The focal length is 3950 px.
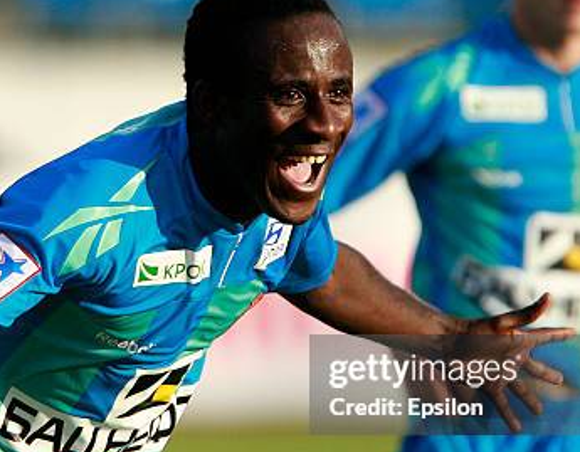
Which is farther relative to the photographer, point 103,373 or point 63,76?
point 63,76

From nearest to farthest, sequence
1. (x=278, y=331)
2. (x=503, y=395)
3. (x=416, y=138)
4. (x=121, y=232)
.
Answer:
(x=121, y=232) < (x=503, y=395) < (x=416, y=138) < (x=278, y=331)

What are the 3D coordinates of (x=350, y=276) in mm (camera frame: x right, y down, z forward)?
(155, 130, 10152)

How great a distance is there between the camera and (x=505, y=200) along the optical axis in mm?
12414

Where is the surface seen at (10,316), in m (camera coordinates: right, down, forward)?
(-0.58, 0.19, 8.18)

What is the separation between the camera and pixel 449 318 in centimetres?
1039

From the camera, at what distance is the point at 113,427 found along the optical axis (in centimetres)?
933

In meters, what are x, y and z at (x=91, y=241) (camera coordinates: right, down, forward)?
(-0.42, 0.03, 8.37)

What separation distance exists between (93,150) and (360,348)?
2.48m

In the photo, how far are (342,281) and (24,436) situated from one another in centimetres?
116

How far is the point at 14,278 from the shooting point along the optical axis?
26.5 ft

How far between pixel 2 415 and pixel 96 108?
742 inches

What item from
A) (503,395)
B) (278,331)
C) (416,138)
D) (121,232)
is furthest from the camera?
(278,331)

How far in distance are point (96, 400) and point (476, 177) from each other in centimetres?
344

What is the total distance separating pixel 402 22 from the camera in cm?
3039

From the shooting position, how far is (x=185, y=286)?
29.3 feet

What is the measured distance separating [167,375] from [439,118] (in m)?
3.31

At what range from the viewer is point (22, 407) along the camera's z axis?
927 centimetres

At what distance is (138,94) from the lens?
28429 millimetres

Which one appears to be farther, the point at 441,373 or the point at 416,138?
the point at 416,138

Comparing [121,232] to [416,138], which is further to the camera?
[416,138]

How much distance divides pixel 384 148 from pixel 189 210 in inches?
140

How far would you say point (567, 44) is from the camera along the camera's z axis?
42.1 ft
